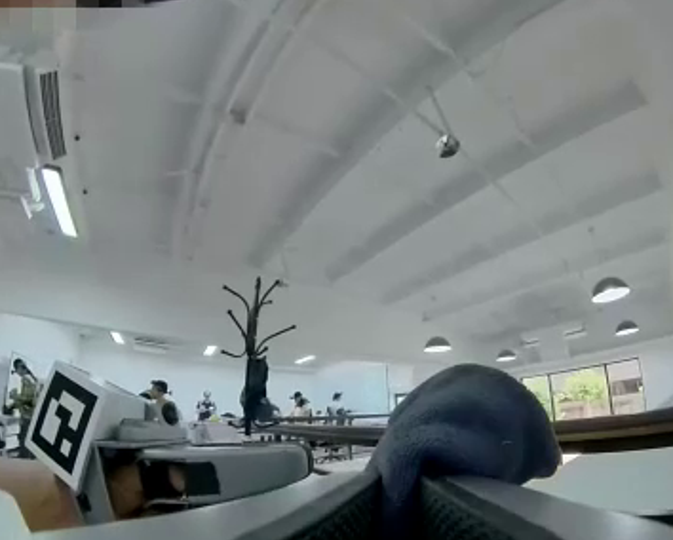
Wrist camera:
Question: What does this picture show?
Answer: It shows a low, tilted-up view of a bright indoor room with a white ceiling, hanging dome lamps, a black coat stand, a few people in the background, and a dark cloth-like item in the foreground.

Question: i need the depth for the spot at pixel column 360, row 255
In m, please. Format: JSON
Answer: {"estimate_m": 5.82}

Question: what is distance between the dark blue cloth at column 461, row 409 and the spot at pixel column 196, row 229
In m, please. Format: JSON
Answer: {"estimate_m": 5.26}

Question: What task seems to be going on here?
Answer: It may involve handling the dark, soft item at the front, but the exact task isn't clear.

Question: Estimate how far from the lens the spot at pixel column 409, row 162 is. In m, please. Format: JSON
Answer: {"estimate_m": 3.88}

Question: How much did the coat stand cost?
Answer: The photo can't show what the coat stand cost.

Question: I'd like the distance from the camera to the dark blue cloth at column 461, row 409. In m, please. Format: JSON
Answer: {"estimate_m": 0.10}

